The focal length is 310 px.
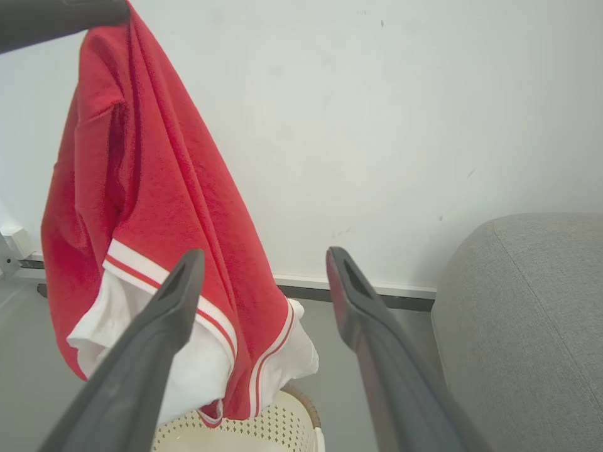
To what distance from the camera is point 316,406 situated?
21.28 inches

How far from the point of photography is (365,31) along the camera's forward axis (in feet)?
1.557

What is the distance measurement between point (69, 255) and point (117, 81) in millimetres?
106

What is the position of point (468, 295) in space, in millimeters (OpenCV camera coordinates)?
(230, 97, 440)

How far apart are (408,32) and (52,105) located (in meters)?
0.702

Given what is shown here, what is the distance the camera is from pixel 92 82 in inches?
5.44

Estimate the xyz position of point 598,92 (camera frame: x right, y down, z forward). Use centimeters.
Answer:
(45.4, -20.4, 47.8)

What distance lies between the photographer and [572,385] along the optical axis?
0.881 feet

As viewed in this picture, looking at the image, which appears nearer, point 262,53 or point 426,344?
point 262,53

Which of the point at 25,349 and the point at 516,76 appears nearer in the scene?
the point at 516,76

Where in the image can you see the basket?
(264, 429)

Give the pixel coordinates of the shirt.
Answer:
(156, 188)

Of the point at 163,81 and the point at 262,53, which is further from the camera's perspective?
the point at 262,53

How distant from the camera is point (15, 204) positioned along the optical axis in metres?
0.737

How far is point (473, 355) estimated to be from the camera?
1.295ft

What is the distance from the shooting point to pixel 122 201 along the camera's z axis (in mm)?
166

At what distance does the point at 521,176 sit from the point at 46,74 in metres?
0.926

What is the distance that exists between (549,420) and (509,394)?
5.0cm

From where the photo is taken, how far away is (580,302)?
31.8 cm
